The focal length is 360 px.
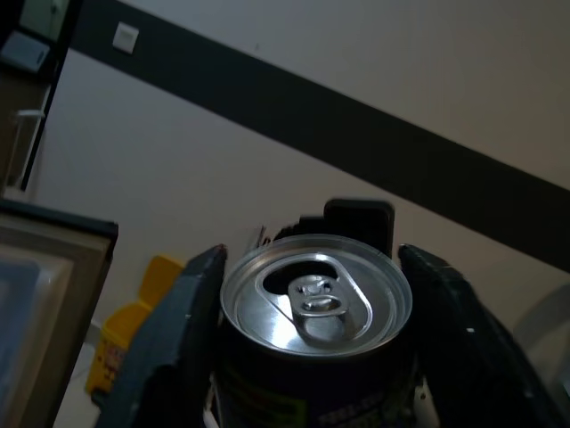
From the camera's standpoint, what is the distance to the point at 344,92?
3.319 feet

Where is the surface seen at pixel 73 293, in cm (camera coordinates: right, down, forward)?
(-20.8, 7.4, 33.7)

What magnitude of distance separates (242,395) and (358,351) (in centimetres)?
3.0

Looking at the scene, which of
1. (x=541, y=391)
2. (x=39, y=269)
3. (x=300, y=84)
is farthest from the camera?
(x=300, y=84)

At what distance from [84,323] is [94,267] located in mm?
67

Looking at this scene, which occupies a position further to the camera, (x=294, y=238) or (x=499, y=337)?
(x=294, y=238)

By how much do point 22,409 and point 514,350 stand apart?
44.3cm

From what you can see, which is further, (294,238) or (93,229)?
(93,229)

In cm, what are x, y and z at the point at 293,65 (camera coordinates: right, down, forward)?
(1.2, -43.4, 101.9)

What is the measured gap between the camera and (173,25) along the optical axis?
1044 mm

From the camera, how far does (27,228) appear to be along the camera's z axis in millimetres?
306

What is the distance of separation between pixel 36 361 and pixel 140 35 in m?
1.017

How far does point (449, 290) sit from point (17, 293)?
0.364m

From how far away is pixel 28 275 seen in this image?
0.310 meters

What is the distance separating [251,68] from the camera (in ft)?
3.389

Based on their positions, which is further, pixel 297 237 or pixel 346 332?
pixel 297 237

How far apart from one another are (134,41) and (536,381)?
124.9 centimetres

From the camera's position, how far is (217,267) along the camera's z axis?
10.2cm

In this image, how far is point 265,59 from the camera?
102.6cm

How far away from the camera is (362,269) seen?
4.06 inches

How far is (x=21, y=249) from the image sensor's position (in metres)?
0.306

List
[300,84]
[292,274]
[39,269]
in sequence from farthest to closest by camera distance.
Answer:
[300,84]
[39,269]
[292,274]

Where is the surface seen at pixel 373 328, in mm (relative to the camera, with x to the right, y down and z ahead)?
(20, 26, 83)
